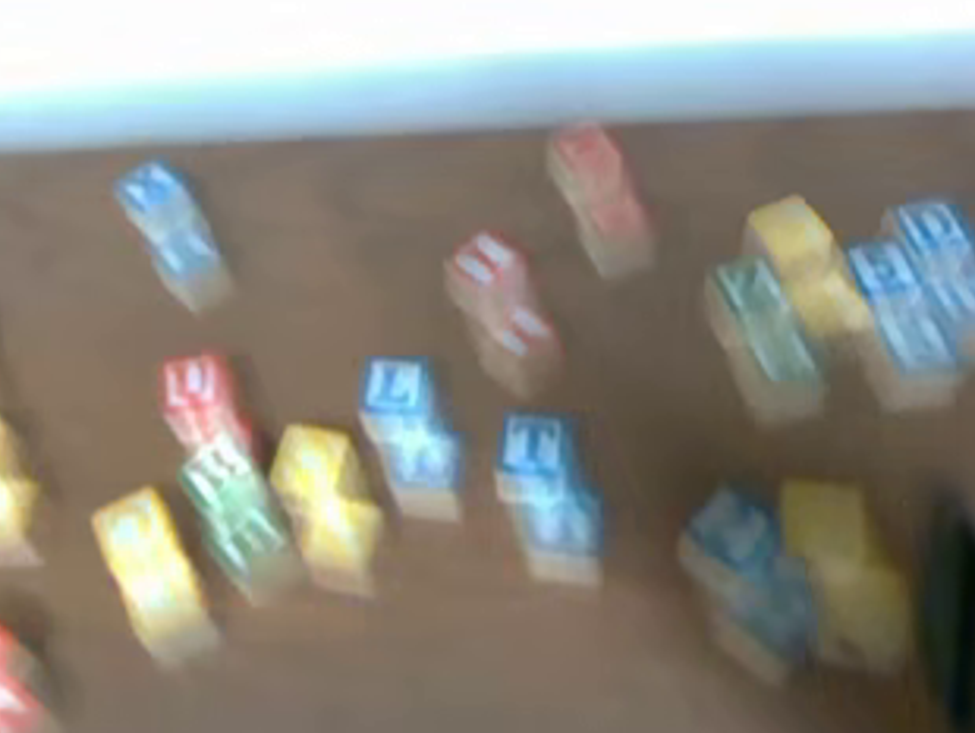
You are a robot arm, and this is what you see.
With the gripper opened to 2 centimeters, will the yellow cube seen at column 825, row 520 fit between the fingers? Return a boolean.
False
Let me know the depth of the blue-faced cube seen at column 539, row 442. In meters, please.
0.445 meters
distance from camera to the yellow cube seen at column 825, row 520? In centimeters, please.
40.9 centimeters
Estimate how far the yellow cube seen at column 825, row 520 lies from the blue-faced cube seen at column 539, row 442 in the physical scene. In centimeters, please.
11.9 centimeters
